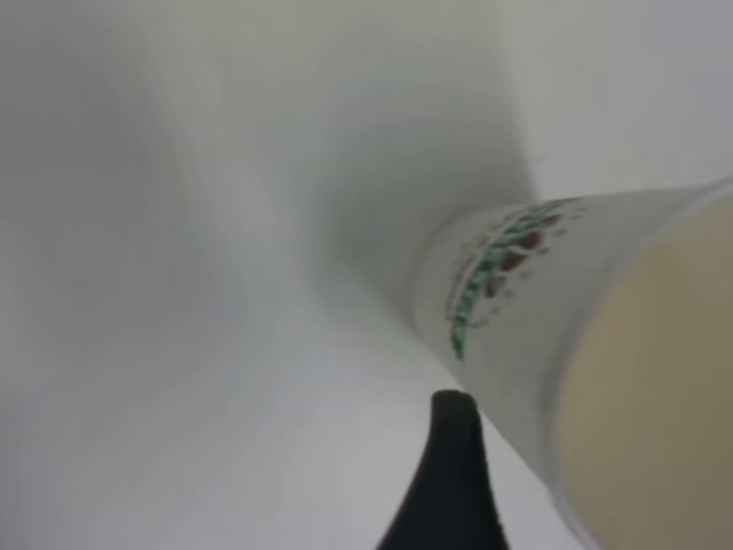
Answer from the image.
the spot at pixel x=73, y=152 z-depth ... 211 mm
the spot at pixel x=347, y=158 distance from the spot at pixel x=73, y=152 ... 85 mm
the spot at pixel x=47, y=38 z distance from camera ... 205 mm
sensor-to-spot at pixel x=128, y=150 distance ... 216 mm
measured depth of the spot at pixel x=347, y=158 ... 237 mm
more distant of the spot at pixel x=104, y=21 / the spot at pixel x=278, y=332 ... The spot at pixel x=278, y=332
range to the spot at pixel x=703, y=60 ... 271 mm
line length the spot at pixel x=703, y=60 to the spot at pixel x=47, y=38 ... 231 mm
